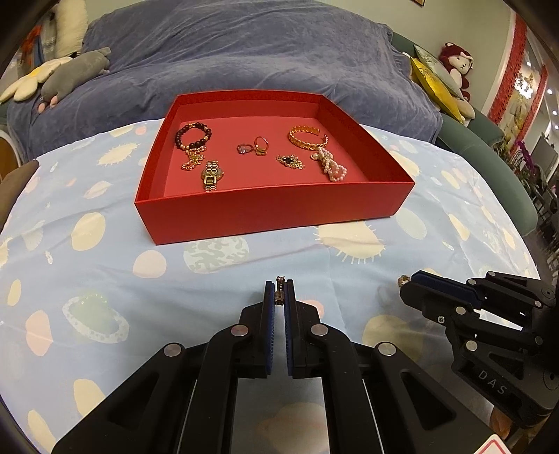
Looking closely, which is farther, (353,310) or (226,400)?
(353,310)

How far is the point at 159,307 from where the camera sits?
127 mm

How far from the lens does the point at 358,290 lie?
160 millimetres

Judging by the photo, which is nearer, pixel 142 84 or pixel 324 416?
pixel 324 416

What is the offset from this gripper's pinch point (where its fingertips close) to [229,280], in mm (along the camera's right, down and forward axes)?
(-37, -2, 19)

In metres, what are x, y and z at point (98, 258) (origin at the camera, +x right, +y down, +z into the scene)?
(-0.156, 0.020, 0.136)

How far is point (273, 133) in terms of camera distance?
0.940 ft

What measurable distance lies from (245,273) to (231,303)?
25mm

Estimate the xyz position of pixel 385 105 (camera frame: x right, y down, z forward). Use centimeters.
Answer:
(45.6, -56.5, 74.5)

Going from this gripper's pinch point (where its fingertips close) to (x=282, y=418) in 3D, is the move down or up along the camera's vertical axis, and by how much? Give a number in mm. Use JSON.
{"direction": "down", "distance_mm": 77}

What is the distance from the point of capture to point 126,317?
116mm

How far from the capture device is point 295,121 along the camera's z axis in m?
0.323

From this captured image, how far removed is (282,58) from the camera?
0.743 metres

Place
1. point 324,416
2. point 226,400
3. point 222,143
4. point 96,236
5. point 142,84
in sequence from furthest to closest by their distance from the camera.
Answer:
point 142,84, point 222,143, point 96,236, point 324,416, point 226,400

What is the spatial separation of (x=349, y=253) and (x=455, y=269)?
0.149 m

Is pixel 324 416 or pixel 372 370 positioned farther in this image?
pixel 324 416

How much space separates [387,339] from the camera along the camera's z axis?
136 millimetres

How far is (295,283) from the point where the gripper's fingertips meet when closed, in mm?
28

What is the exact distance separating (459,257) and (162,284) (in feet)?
1.034

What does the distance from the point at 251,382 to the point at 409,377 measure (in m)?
0.095

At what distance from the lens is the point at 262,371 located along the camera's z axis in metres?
0.066

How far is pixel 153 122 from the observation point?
0.280 metres

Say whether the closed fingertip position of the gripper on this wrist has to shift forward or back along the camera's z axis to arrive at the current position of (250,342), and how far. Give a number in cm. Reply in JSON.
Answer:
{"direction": "back", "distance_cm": 5.5}

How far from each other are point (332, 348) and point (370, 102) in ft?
3.138

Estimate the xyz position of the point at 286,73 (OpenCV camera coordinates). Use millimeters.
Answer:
(21, -587, 629)

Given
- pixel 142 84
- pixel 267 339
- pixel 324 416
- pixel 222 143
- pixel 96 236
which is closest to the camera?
pixel 267 339

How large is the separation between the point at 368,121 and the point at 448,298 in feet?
2.921
